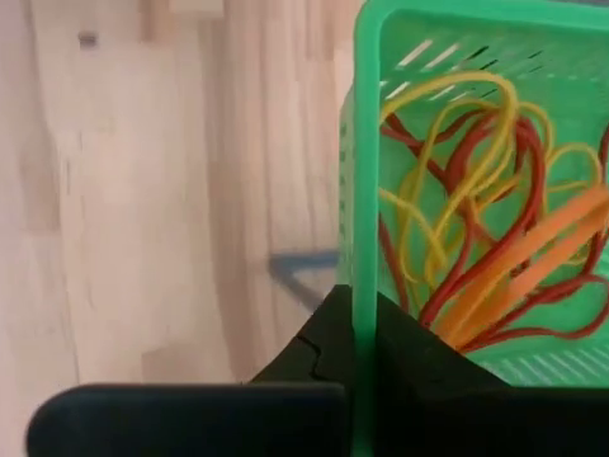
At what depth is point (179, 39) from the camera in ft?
1.079

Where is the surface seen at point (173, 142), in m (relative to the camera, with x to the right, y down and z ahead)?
(-0.105, -0.068, 0.334)

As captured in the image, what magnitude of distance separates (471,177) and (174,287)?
26.3 centimetres

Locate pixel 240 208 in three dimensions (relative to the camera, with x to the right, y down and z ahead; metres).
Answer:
(-0.054, -0.017, 0.355)

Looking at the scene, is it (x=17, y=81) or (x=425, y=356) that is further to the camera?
(x=17, y=81)

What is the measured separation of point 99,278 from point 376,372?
30.1 cm

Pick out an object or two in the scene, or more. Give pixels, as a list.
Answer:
- green tray [527,191]

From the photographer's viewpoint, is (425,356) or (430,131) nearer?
(425,356)

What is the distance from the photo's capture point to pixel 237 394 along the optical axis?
0.116ft

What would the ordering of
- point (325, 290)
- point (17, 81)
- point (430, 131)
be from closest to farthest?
1. point (430, 131)
2. point (17, 81)
3. point (325, 290)

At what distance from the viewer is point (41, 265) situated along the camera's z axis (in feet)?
1.025

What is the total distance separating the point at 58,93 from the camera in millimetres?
306

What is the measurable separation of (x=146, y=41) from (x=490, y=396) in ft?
1.159

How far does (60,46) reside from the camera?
11.96 inches

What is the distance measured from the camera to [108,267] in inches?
12.87

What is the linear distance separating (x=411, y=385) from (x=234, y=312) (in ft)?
1.034

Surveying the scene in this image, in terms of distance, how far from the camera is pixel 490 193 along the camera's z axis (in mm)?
163

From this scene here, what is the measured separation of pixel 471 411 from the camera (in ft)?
0.141
